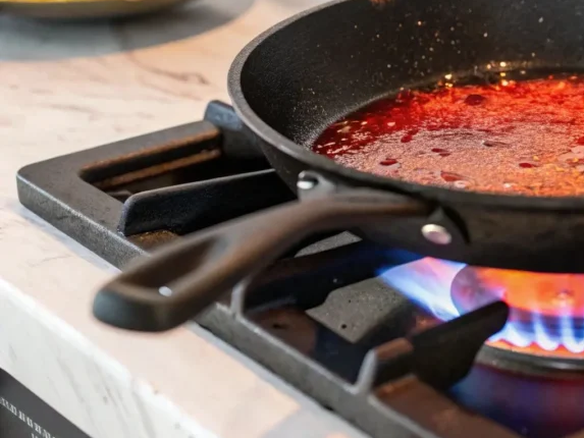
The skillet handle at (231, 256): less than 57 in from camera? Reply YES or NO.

YES.

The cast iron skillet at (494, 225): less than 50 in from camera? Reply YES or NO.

YES.

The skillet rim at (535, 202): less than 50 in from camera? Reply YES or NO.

YES.

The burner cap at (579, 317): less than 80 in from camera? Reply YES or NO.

YES.

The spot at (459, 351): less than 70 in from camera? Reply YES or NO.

YES.

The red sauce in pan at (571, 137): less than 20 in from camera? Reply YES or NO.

NO.

